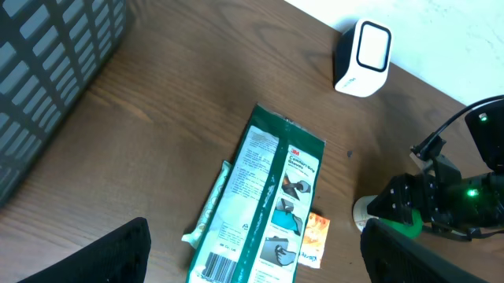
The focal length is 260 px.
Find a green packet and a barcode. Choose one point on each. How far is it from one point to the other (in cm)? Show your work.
Green packet: pixel (249, 247), depth ≈ 32.6 cm
Barcode: pixel (219, 266), depth ≈ 30.8 cm
Offset across the image ≈ 3.9 cm
Depth offset = 32.6 - 30.8 = 1.8 cm
Straight-line distance = sqrt(offset across the image^2 + depth offset^2) = sqrt(3.9^2 + 1.8^2) = 4.3 cm
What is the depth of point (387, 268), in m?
0.080
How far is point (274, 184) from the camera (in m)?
0.374
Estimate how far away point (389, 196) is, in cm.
35.6
